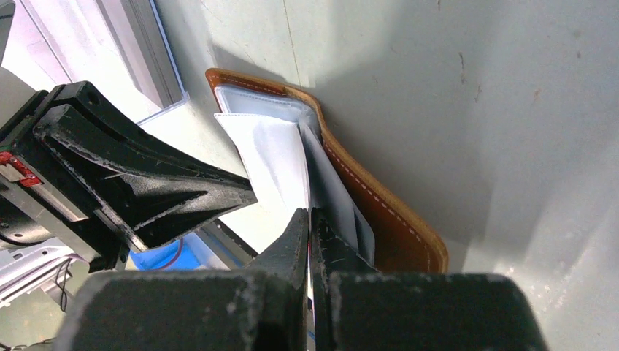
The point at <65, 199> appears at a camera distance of 6.1 in.
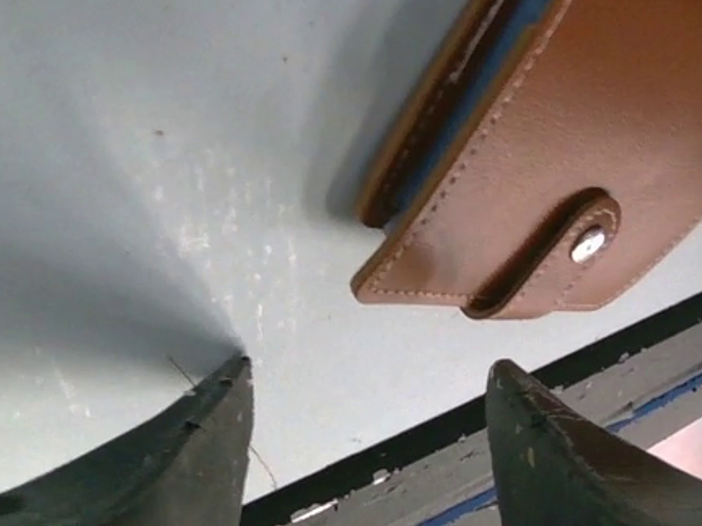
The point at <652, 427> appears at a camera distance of 13.9 in.
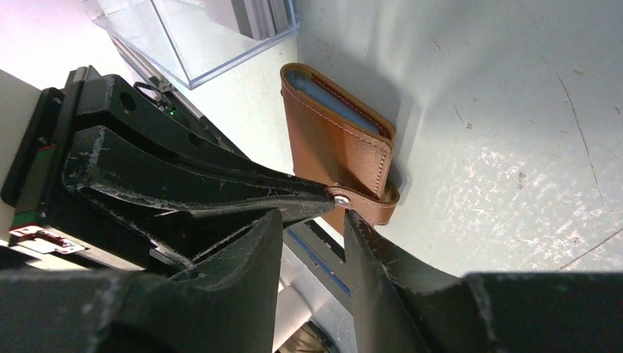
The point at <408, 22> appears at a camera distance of 4.4 in.
